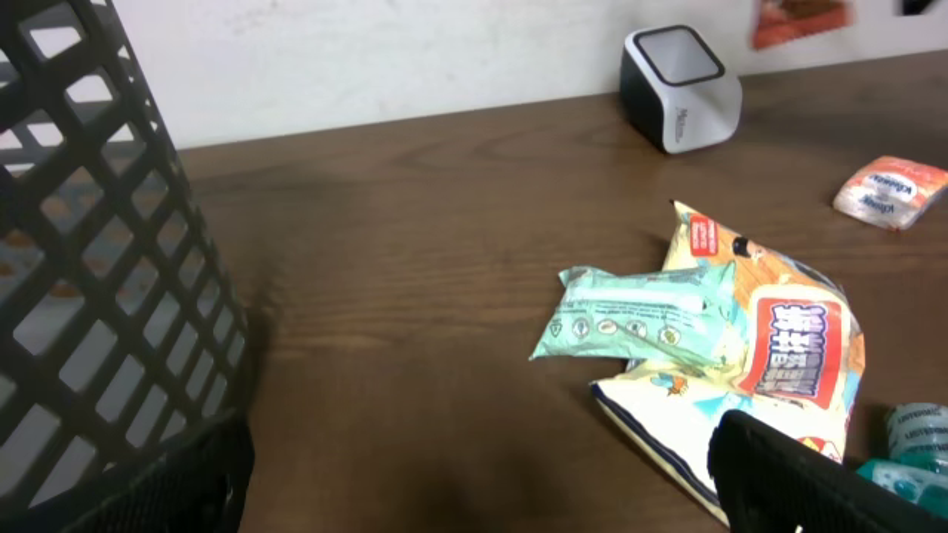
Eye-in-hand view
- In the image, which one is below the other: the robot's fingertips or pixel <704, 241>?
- the robot's fingertips
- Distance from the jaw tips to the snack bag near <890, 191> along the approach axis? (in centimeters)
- 28.7 centimeters
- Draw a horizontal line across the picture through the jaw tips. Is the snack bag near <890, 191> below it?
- no
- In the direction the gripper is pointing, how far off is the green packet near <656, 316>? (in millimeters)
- 172 millimeters
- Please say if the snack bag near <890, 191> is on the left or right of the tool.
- right
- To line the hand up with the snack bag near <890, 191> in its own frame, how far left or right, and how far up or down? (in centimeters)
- 32.0 centimeters right, 3.7 centimeters down
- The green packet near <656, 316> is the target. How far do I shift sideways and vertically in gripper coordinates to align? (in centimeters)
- 10.6 centimeters right, 7.9 centimeters down
